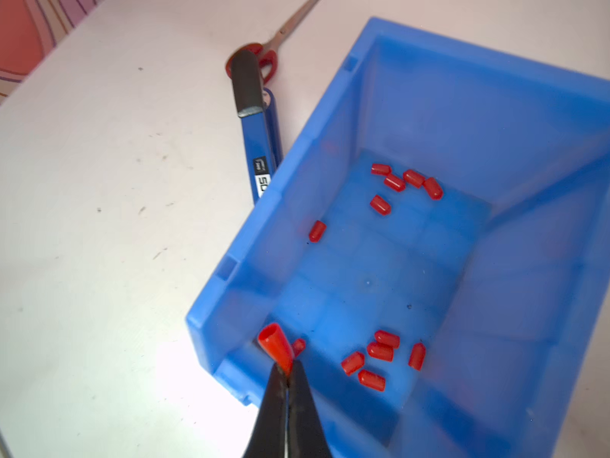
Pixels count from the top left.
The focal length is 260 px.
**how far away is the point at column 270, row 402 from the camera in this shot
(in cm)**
7 centimeters

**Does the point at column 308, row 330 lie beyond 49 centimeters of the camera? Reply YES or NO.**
NO

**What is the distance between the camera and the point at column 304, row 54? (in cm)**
32 centimeters

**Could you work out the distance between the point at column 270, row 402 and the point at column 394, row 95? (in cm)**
21 centimeters

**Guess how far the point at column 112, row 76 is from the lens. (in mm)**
349 millimeters

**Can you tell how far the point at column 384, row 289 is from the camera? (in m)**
0.23 meters

